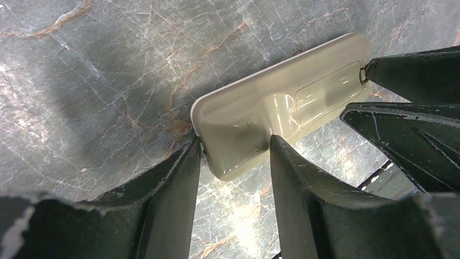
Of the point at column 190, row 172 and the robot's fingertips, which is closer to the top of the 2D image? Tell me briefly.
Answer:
The robot's fingertips are closer to the top edge than the point at column 190, row 172.
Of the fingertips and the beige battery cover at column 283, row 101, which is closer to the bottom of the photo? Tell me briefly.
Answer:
The fingertips are closer to the bottom edge than the beige battery cover at column 283, row 101.
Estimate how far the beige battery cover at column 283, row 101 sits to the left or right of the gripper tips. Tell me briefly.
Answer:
It comes to 0.027 m right.
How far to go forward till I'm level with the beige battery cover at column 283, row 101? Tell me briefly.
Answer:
0.018 m forward.
